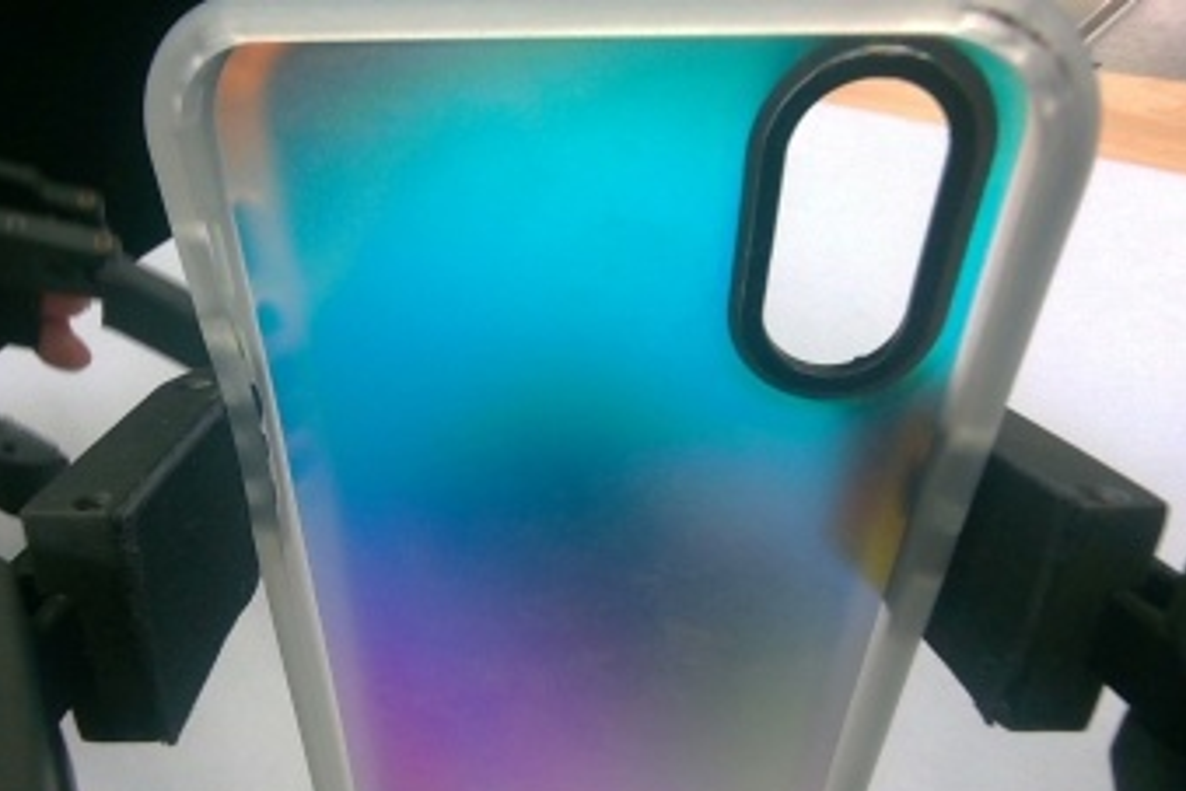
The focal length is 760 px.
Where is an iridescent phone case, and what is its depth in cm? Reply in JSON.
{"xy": [610, 516], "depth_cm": 8.6}
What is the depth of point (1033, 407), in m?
0.258
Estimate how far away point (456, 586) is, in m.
0.092
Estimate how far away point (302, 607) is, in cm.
9.4
